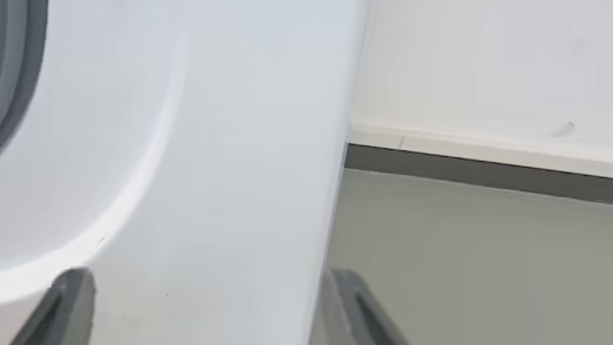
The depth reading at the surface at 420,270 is 780 millimetres.
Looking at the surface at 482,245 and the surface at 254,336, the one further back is the surface at 482,245.
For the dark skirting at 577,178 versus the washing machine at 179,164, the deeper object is the dark skirting.
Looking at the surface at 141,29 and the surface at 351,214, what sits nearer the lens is the surface at 141,29.
